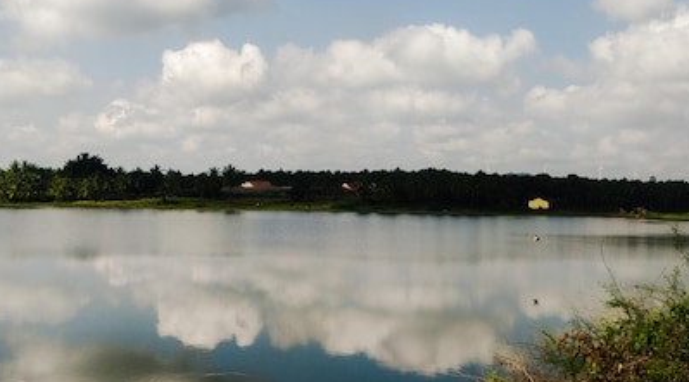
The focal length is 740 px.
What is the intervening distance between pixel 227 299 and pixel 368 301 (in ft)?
28.0

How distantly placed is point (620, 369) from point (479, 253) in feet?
210

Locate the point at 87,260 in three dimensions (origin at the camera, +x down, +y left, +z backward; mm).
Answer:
(5920, 21912, -64760)

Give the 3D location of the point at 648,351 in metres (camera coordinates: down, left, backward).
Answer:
(3.47, -6.55, -15.67)

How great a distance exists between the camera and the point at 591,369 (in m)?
14.3

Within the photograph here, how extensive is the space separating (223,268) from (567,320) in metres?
31.5

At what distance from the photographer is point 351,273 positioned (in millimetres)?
58791

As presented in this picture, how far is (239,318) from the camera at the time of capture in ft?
129

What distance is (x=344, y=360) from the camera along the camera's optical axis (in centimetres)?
3018

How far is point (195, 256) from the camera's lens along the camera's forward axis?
7010 cm

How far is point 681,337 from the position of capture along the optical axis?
17.0 m

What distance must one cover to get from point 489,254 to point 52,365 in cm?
5303

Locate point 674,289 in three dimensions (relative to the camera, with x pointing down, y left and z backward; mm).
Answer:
(2609, -8725, -19198)

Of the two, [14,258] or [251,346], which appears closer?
[251,346]

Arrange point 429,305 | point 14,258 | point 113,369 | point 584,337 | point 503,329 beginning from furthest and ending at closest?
point 14,258, point 429,305, point 503,329, point 113,369, point 584,337

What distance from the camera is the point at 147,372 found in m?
28.1

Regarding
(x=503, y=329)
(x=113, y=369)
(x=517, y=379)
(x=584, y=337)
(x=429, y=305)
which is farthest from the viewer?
(x=429, y=305)

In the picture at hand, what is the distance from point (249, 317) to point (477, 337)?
12557 millimetres

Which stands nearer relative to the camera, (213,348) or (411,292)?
(213,348)

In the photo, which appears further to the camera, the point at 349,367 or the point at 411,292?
the point at 411,292

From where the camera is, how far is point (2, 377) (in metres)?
27.5

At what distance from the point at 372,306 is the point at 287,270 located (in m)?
17.9

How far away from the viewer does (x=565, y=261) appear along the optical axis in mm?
68755
